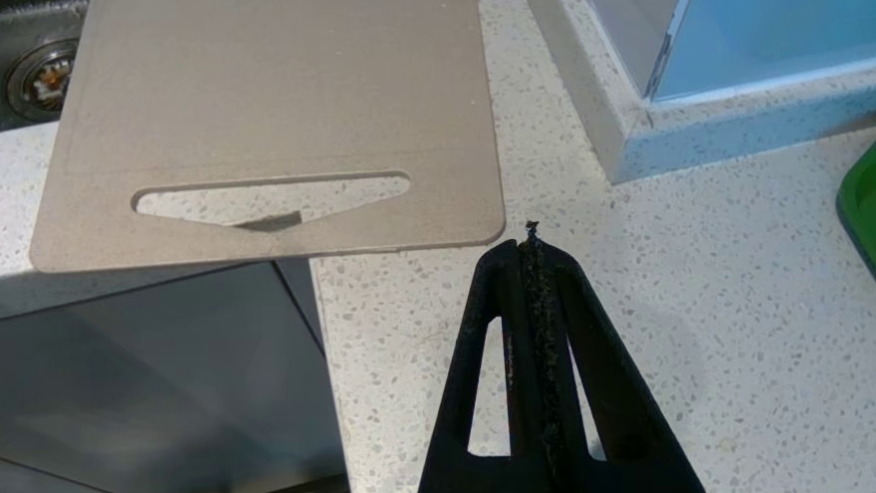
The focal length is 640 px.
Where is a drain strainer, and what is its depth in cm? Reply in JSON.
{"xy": [40, 71], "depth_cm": 69.0}
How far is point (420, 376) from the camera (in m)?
0.306
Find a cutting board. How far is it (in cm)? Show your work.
Position in the image: (279, 69)
Endpoints: (66, 99), (485, 72)
Span in the image = √((485 − 66)² + (99 − 72)²) = 420 px
Actual span ≈ 25.2 cm
Depth = focal length × actual span / span in the image = 640 × 25.2 / 420 = 38.4 cm
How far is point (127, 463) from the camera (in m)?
0.723
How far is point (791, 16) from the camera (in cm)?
29.6
